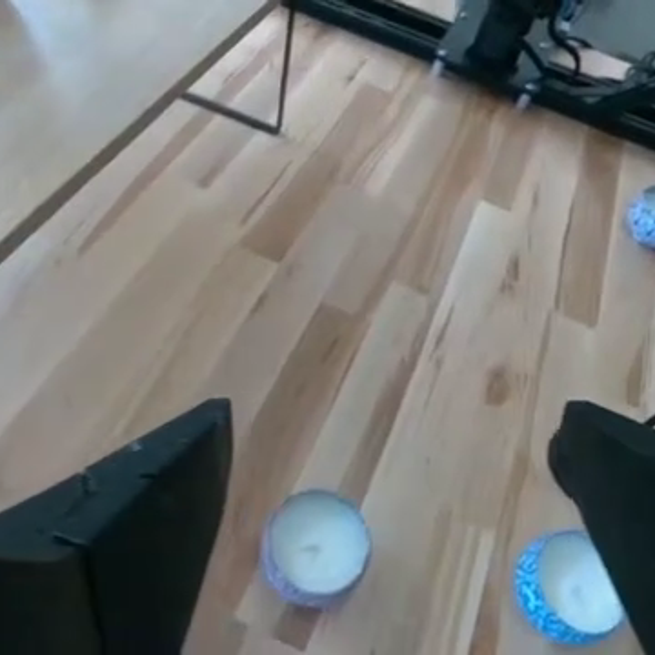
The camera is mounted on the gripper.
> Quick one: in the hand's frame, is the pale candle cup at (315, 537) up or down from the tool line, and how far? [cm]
The up/down move of the end effector in its own frame that lines it up with the pale candle cup at (315, 537) is 17.0 cm down.
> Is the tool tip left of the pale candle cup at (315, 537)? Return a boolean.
false
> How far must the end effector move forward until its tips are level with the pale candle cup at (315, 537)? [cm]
The along-axis distance from the fingertips to the pale candle cup at (315, 537) works out to 18.0 cm.
